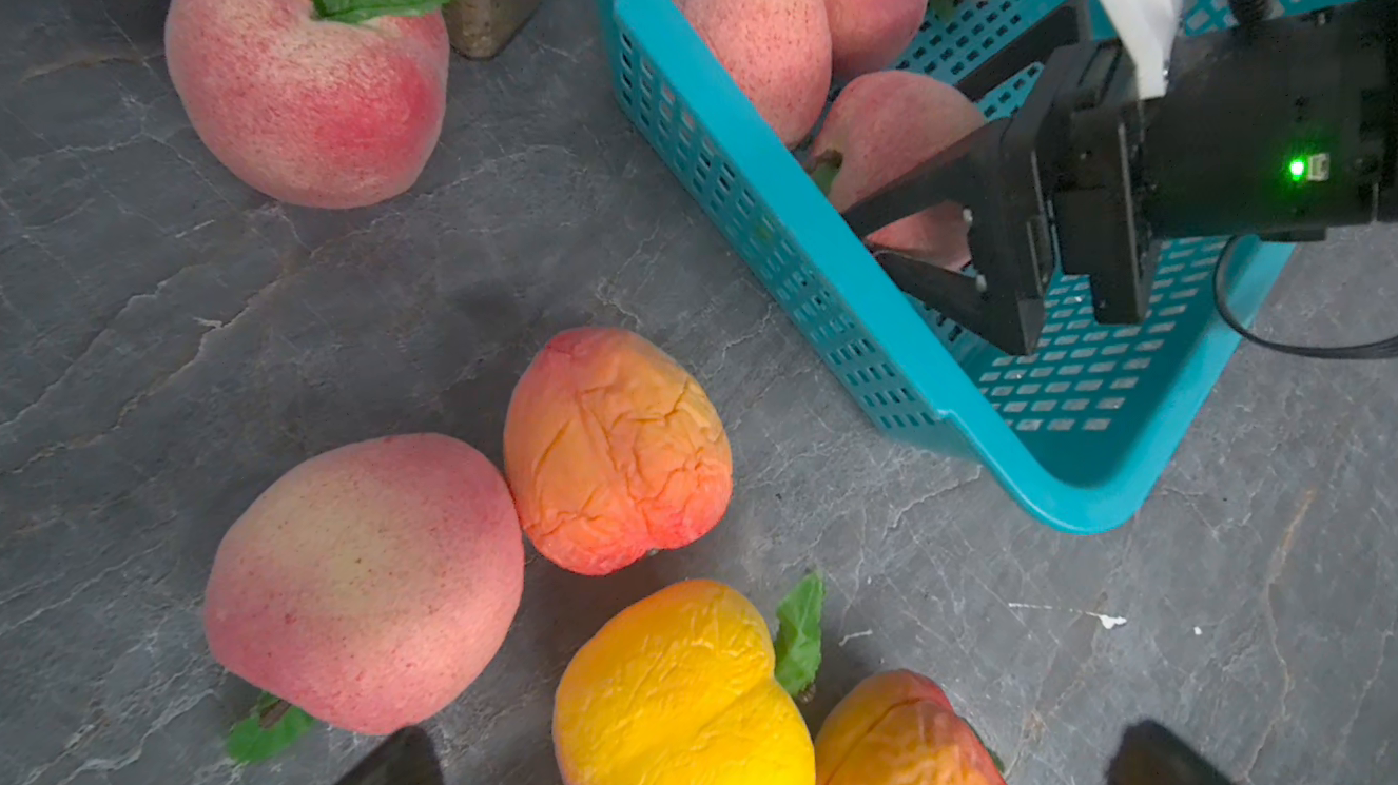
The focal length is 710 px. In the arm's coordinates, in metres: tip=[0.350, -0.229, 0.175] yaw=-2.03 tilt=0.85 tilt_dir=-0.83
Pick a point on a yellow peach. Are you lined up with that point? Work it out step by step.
Yellow peach: pixel (683, 746)
Going straight down, the gripper lands at: (619, 674)
Gap right in the picture ≈ 0.016 m
Gap up in the picture ≈ -0.016 m
Picture right, in the arm's axes = (cos(yaw), sin(yaw)) = (cos(-2.03), sin(-2.03)) = (-0.443, -0.896)
Picture up, in the arm's axes = (-sin(yaw), cos(yaw)) = (0.896, -0.443)
Move = gap right × picture right + gap up × picture up = 0.016 × (-0.443, -0.896) + (-0.016) × (0.896, -0.443) = (-0.021, -0.007) m
Target = tip + move = (0.350, -0.229) + (-0.021, -0.007) = (0.329, -0.236) m
Distance to move = √((-0.021)² + (-0.007)²) = 0.022 m
Lined up (within 0.02 m)? 0.022 ≥ 0.02, so no
